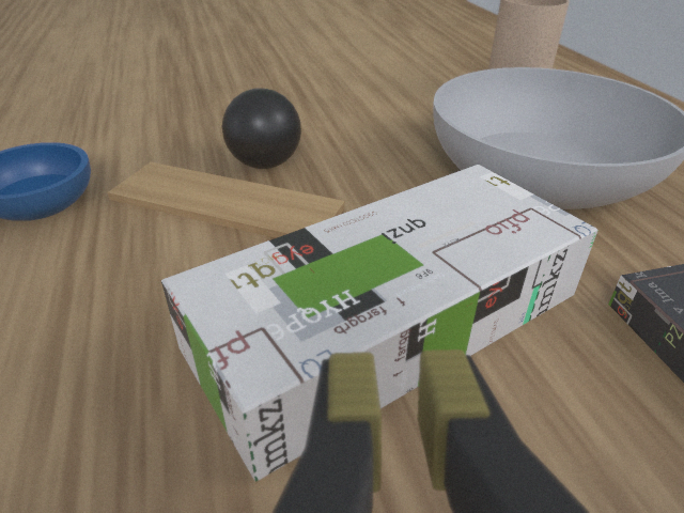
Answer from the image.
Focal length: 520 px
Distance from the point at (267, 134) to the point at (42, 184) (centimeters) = 11.1 cm
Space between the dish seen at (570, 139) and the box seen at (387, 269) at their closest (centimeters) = 1.1 cm
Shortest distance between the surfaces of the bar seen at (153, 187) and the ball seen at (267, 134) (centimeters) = 1.0 cm
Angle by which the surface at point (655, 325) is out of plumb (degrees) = 0 degrees
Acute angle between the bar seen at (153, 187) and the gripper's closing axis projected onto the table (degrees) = 21 degrees
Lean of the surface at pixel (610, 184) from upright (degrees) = 13 degrees
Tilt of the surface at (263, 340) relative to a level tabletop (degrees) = 0 degrees
